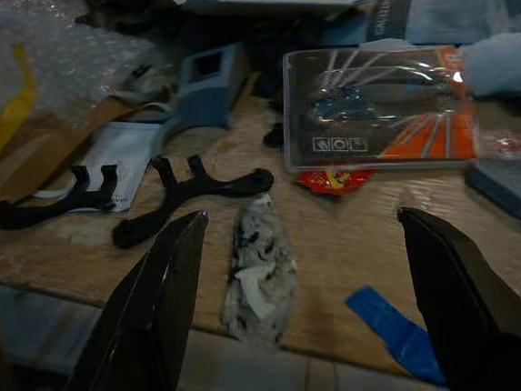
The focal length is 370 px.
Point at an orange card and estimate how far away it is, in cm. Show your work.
Position in the image: (379, 108)
Endpoints: (284, 115), (465, 101)
Size in the image = √((465 − 284)² + (115 − 101)²) = 182 px
Actual size ≈ 11.9 cm
Distance = focal length × actual size / size in the image = 370 × 11.9 / 182 = 24.2 cm
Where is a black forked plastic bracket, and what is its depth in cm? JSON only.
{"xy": [181, 190], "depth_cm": 21.2}
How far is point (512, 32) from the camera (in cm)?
28.2
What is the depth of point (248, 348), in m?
0.150
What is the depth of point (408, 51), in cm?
25.7
